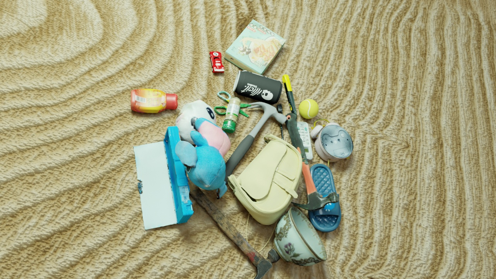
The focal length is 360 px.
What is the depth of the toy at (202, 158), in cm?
92.9
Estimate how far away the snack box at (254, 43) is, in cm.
123.7
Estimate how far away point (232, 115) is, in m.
1.071
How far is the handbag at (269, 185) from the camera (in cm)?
99.1
